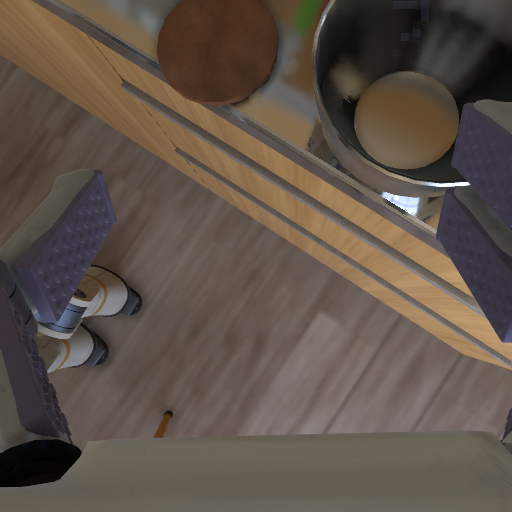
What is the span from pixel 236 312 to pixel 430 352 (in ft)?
1.755

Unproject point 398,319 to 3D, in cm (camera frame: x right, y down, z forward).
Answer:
(38.7, 17.2, 117.7)

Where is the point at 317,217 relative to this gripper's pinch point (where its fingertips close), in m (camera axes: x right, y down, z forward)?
(0.082, -0.037, 0.487)

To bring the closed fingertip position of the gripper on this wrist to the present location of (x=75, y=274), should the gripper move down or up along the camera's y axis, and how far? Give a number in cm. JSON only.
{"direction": "down", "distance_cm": 2.3}

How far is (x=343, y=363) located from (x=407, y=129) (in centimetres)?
95.2

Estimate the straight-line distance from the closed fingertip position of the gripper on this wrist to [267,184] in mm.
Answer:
497

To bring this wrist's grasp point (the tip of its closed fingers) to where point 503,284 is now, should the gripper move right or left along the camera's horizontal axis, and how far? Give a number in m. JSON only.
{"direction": "right", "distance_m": 0.053}

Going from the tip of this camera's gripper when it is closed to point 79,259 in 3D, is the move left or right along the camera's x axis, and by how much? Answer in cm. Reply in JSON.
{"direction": "left", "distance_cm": 5.3}

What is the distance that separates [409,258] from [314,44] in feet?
1.080

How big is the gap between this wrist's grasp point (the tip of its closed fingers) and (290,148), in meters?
0.213

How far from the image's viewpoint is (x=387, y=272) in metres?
0.675

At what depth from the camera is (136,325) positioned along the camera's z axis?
1.243 metres

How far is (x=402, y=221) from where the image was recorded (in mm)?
325

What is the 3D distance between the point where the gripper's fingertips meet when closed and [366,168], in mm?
134

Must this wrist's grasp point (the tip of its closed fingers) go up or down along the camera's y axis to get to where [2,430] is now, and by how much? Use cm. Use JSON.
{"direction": "down", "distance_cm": 4.3}

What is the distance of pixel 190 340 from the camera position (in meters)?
1.225

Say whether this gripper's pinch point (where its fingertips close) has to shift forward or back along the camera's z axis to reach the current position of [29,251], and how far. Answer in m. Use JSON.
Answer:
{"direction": "back", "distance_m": 0.031}

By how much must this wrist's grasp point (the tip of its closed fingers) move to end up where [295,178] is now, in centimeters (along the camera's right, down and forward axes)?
(3.9, -7.0, 36.3)

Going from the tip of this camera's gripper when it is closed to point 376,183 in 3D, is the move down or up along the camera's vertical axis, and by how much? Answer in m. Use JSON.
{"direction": "up", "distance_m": 0.027}

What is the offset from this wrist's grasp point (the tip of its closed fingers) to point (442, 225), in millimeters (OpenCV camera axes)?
(54, 8, 9)
